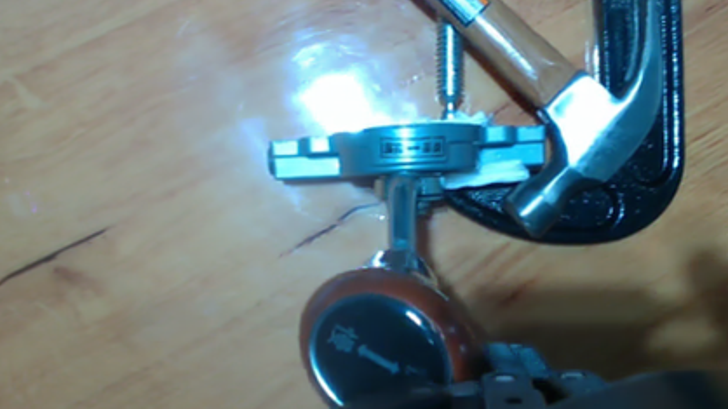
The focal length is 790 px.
The camera sees the surface at (528, 110) at a depth of 45 cm.
A string stretched from the hammer located at (504, 33) to the surface at (270, 147) would measure 14 cm.
From the lens, the hammer located at (504, 33) is about 41 cm away.
The z-distance from the camera to the black C-clamp located at (641, 61) is 40 cm.
